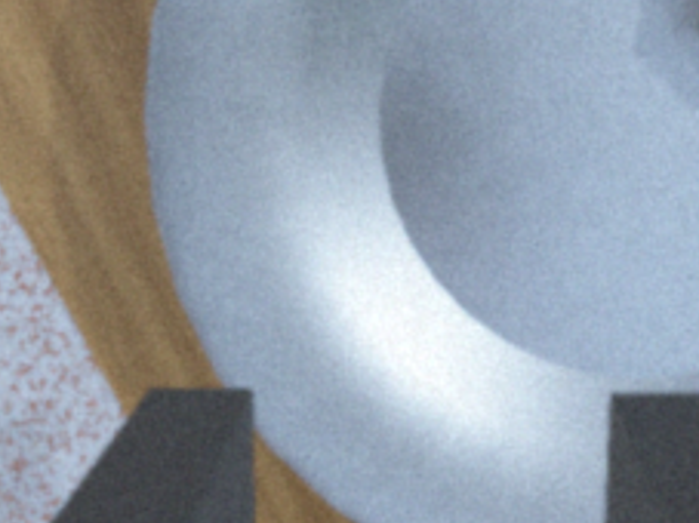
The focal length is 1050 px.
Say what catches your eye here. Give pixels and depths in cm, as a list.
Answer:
- plate [555, 121]: 22.2 cm

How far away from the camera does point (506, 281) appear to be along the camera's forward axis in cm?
23.1

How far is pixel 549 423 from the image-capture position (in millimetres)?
234

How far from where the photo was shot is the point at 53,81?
0.23 metres

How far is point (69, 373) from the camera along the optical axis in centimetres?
24.5

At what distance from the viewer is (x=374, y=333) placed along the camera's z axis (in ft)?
0.75

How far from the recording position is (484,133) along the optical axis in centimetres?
22.3

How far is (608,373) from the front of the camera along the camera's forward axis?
9.29 inches

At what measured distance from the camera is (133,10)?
8.81 inches
